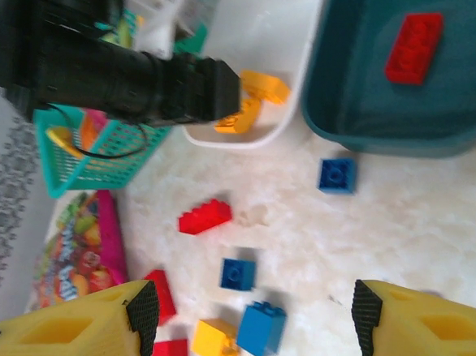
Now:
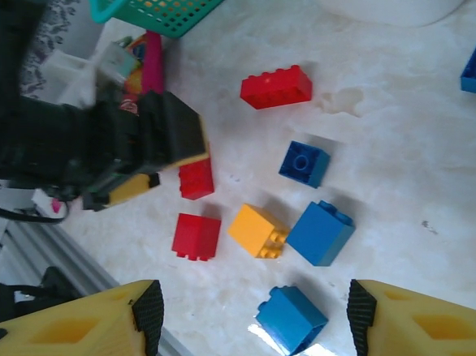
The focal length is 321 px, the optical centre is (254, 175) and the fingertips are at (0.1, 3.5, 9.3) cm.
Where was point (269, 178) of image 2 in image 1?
[216, 291]
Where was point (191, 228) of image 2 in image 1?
[163, 355]
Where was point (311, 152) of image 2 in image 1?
[239, 264]
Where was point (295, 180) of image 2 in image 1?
[233, 290]
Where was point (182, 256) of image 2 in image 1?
out of view
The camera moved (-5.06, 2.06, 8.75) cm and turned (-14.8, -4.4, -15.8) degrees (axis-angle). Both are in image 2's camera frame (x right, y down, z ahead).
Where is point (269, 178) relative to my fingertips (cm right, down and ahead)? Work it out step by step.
Match in image 1: (216, 291)
Lens distortion: small
Without the rotation = (216, 291) rotated by (14.8, 4.4, 15.8) degrees = (225, 194)
Disparity in x = 225 − 269 = -44 px
Pixels from centre = 225 − 254 = -29 px
Depth = (focal length × move right − pixels from centre × move ahead) / disparity = (321 × (-5.06) − (-29) × 8.75) / (-44) = (-1624.26 − (-253.75)) / (-44) = -1370.51 / (-44) = 31.1 cm
Right of the camera = (x − centre x) × depth / focal length = (269 − 254) × 31.1 / 321 = 1.5 cm
Down from the camera = (y − centre y) × depth / focal length = (178 − 175) × 31.1 / 321 = 0.3 cm
Offset = (right, down, depth) − fingertips = (1.5, 0.3, 31.1) − (0.1, 3.5, 9.3) = (1.4, -3.2, 21.8) cm
Would closing now pinch that exact spot? no
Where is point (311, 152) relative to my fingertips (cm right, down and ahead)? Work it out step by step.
Match in image 1: (239, 264)
Lens distortion: small
Without the rotation = (239, 264) rotated by (14.8, 4.4, 15.8) degrees = (252, 176)
Disparity in x = 252 − 311 = -59 px
Pixels from centre = 252 − 254 = -2 px
Depth = (focal length × move right − pixels from centre × move ahead) / disparity = (321 × (-5.06) − (-2) × 8.75) / (-59) = (-1624.26 − (-17.5)) / (-59) = -1606.76 / (-59) = 27.2 cm
Right of the camera = (x − centre x) × depth / focal length = (311 − 254) × 27.2 / 321 = 4.8 cm
Down from the camera = (y − centre y) × depth / focal length = (152 − 175) × 27.2 / 321 = -1.9 cm
Offset = (right, down, depth) − fingertips = (4.8, -1.9, 27.2) − (0.1, 3.5, 9.3) = (4.7, -5.4, 17.9) cm
Would closing now pinch that exact spot? no
